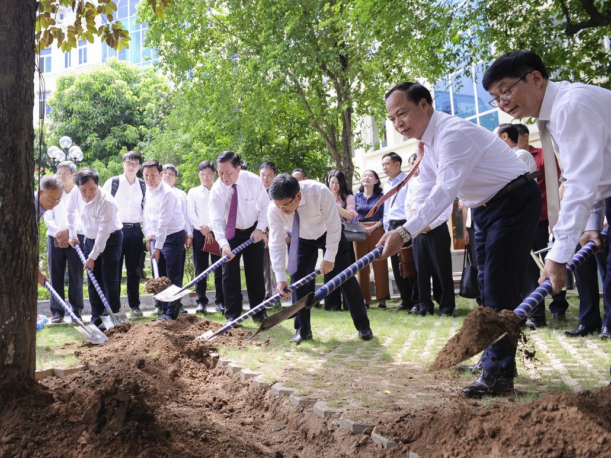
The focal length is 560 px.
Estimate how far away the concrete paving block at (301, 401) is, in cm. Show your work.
Opposite edges: (289, 398), (316, 401)
Physical size ≈ 17.1 cm
Size in pixels = √((316 − 289)² + (401 − 398)²) = 27 px
Distance from the camera = focal length × physical size ÷ size in pixels = 560 × 17.1 ÷ 27 = 354.7 cm
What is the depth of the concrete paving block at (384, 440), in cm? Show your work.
Opposite edges: (371, 432), (396, 445)
Physical size ≈ 14.4 cm
Size in pixels = √((396 − 371)² + (445 − 432)²) = 28 px
Distance from the camera = focal length × physical size ÷ size in pixels = 560 × 14.4 ÷ 28 = 288.0 cm
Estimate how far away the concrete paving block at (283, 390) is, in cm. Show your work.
Opposite edges: (271, 385), (292, 393)
Physical size ≈ 15.1 cm
Size in pixels = √((292 − 271)² + (393 − 385)²) = 22 px
Distance from the camera = focal length × physical size ÷ size in pixels = 560 × 15.1 ÷ 22 = 384.4 cm
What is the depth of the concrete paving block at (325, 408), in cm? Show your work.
Opposite edges: (316, 402), (334, 413)
Physical size ≈ 13.1 cm
Size in pixels = √((334 − 316)² + (413 − 402)²) = 21 px
Distance from the camera = focal length × physical size ÷ size in pixels = 560 × 13.1 ÷ 21 = 349.3 cm
